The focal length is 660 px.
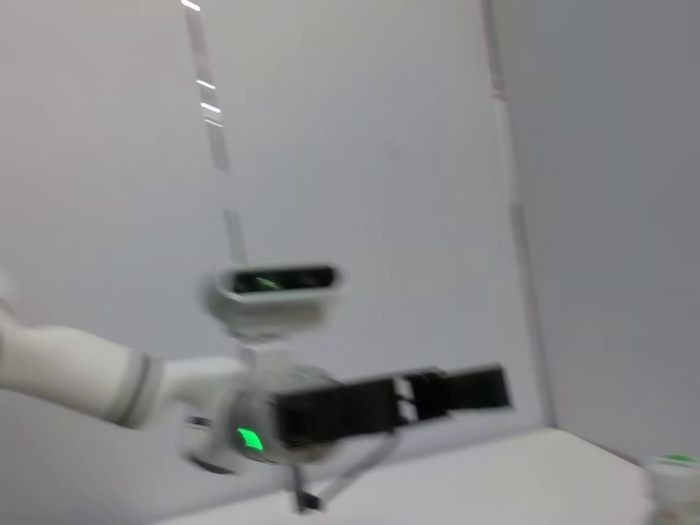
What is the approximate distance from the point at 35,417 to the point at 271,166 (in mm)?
422

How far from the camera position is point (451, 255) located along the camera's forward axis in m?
0.94

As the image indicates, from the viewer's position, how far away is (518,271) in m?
0.97

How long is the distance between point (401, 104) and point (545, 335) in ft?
1.27

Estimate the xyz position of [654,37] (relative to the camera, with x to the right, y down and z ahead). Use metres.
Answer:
(0.294, -0.225, 0.663)

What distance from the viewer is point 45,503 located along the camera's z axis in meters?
0.81

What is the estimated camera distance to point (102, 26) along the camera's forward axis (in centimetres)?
79.9

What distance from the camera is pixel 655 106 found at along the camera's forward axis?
0.68m

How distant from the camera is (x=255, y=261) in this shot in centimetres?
86.4

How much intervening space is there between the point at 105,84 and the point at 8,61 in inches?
4.21

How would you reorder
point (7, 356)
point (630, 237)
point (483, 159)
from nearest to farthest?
point (7, 356)
point (630, 237)
point (483, 159)

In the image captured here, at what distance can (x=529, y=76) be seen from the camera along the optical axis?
87.4 cm

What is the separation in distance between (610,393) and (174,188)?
0.60 meters

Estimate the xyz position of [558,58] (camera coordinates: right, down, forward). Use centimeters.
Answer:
(24.5, -25.1, 81.3)

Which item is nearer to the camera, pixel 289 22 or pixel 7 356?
pixel 7 356

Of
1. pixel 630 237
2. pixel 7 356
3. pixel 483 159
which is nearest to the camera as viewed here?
pixel 7 356

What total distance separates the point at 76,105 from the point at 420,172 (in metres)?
0.45

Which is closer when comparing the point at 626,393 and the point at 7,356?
the point at 7,356

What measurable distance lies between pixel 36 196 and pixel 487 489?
636 mm

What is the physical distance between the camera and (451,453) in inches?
36.39

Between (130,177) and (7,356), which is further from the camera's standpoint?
(130,177)

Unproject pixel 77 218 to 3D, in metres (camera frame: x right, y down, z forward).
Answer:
(-0.336, -0.055, 0.801)

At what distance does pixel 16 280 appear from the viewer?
787 mm
